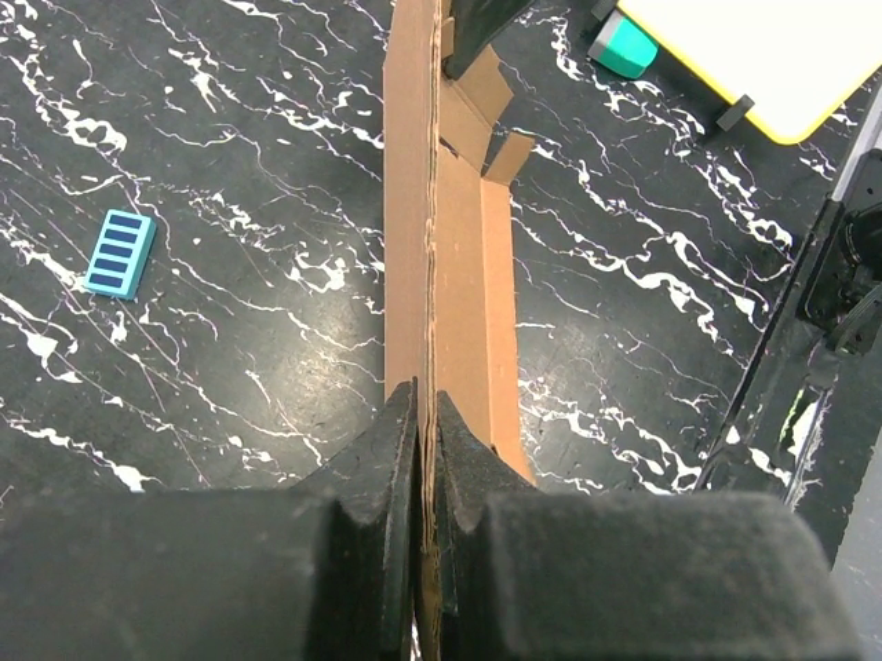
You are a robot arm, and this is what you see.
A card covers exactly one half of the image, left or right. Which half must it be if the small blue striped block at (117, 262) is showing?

right

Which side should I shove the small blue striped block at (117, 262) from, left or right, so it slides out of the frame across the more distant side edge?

left

